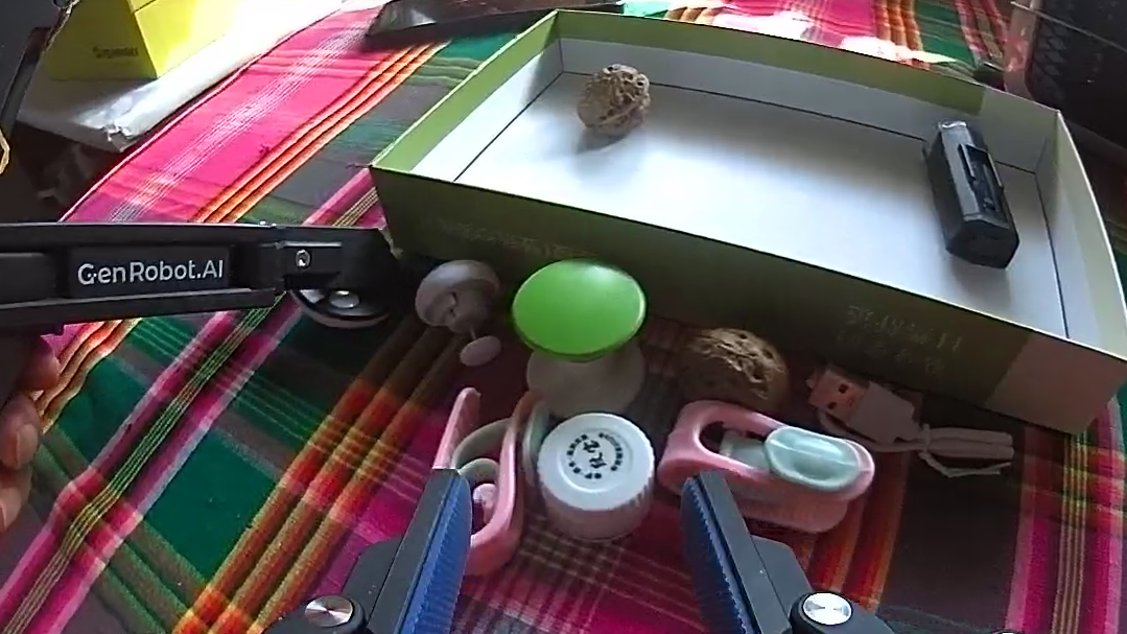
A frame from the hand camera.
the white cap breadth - 2.6cm
